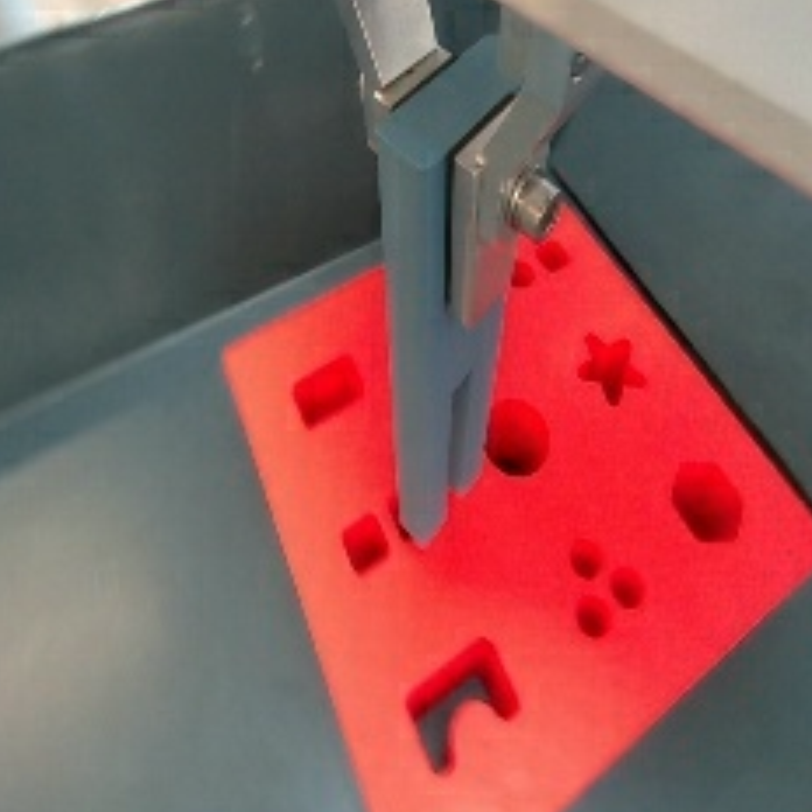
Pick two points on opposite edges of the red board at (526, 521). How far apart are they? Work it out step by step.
Real span ~ 23.5 cm
Edge pixels: (302, 597), (756, 445)
Span in pixels = sqrt((756 - 302)**2 + (597 - 445)**2) = 479 px
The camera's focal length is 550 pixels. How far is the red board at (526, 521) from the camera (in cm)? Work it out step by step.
Distance = focal length * real span / span in pixels = 550 * 23.5 / 479 = 27.0 cm
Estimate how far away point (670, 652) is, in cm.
23.4
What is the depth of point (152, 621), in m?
0.290
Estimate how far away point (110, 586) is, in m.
0.298
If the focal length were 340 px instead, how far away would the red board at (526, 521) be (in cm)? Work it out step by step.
Distance = focal length * real span / span in pixels = 340 * 23.5 / 479 = 16.7 cm
